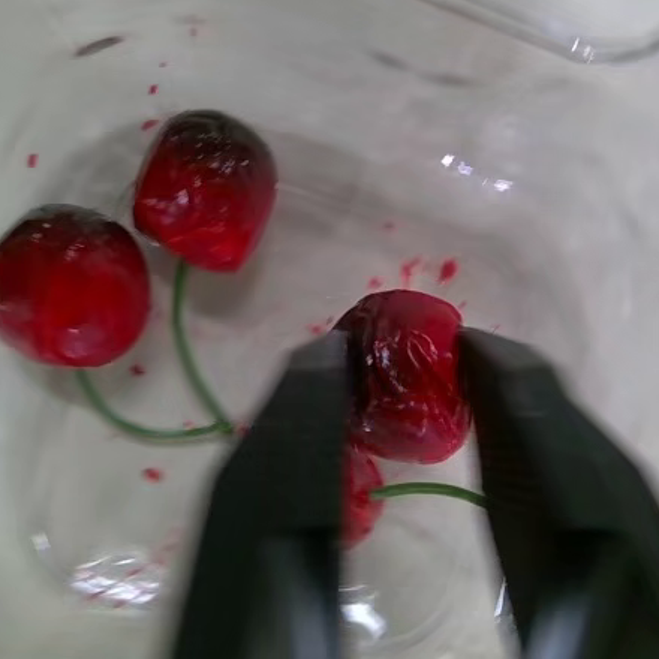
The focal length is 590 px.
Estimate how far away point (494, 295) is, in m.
0.144
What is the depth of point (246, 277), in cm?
13.5
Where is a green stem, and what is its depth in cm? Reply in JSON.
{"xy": [138, 433], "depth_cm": 13.1}
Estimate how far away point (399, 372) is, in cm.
9.6
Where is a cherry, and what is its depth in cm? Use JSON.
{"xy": [66, 283], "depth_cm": 10.6}
